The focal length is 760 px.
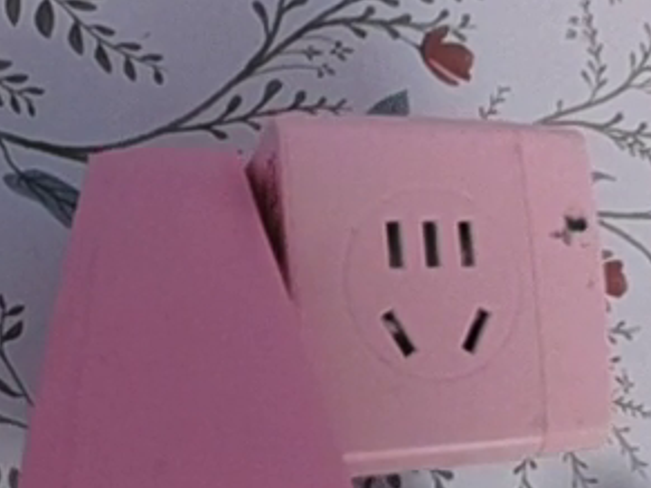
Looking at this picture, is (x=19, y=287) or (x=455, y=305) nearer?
(x=455, y=305)

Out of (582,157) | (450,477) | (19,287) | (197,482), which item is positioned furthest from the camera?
(450,477)

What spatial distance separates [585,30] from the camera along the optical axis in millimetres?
220

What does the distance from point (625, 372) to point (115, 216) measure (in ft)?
0.496

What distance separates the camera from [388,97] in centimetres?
19.5

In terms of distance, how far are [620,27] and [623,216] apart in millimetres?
62

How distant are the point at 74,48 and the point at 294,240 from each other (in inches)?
3.63

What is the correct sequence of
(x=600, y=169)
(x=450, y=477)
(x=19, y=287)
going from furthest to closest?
(x=600, y=169)
(x=450, y=477)
(x=19, y=287)

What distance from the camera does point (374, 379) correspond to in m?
0.116

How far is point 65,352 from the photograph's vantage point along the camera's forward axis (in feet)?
0.263

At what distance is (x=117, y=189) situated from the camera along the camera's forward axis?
0.122 m

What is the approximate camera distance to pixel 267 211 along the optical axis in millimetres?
125

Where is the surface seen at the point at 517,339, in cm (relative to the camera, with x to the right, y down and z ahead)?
(3.2, 1.5, 12.4)

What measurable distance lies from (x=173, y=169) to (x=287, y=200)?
24mm

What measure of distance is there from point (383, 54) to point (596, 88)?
6.8cm

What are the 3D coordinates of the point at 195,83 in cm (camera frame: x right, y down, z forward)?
(-3.1, -3.9, 18.1)

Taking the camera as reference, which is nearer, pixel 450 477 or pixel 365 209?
pixel 365 209

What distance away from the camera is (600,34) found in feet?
0.727

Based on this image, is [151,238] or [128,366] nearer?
[128,366]

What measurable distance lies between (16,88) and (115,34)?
0.027 metres

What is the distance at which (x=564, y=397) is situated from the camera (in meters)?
0.124

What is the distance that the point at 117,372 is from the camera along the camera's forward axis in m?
0.077

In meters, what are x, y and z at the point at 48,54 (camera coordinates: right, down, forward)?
(-0.065, -0.047, 0.172)
